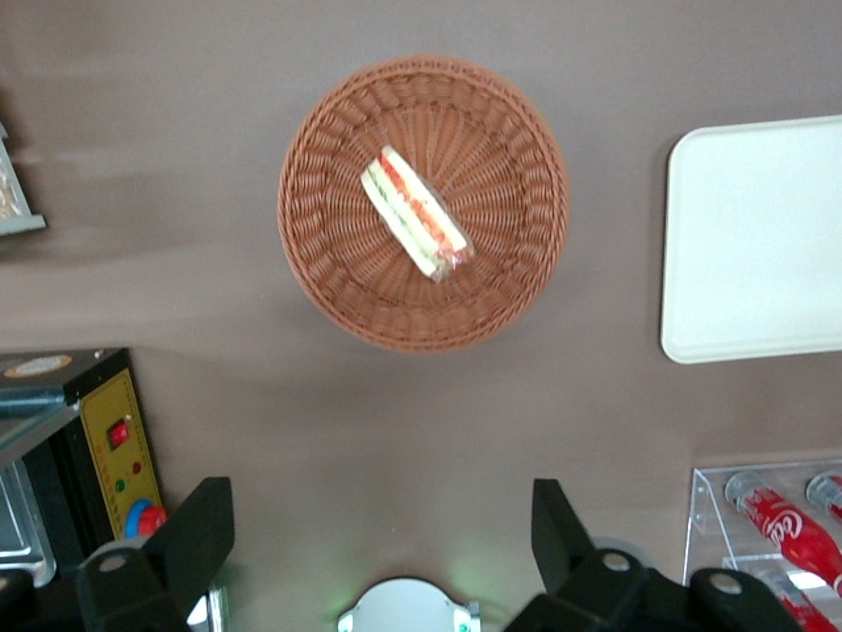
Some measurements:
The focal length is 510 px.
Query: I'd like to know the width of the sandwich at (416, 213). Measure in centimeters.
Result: 5.4 centimeters
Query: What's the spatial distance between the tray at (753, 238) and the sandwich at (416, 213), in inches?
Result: 15.6 inches
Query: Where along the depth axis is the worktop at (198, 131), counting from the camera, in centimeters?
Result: 54.4 centimeters
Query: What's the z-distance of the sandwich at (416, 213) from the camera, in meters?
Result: 0.471 meters
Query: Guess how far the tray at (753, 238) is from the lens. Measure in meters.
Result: 0.576 meters
